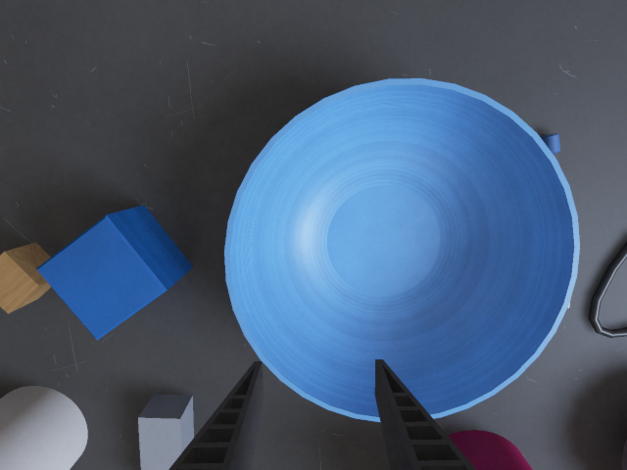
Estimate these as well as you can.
1. Between the block near (165, 430) and the cube near (115, 268), how far is it?
4.9 inches
2. In this picture, how far from the camera is the cube near (115, 268)?
9.3 inches
3. Estimate the camera's range to the block near (165, 430).
11.2 inches
4. Looking at this photo, what's the depth of the bowl near (402, 247)?
11.2 inches
5. how far away is the spot at pixel (582, 171) from the bowl near (402, 247)
5.1 inches
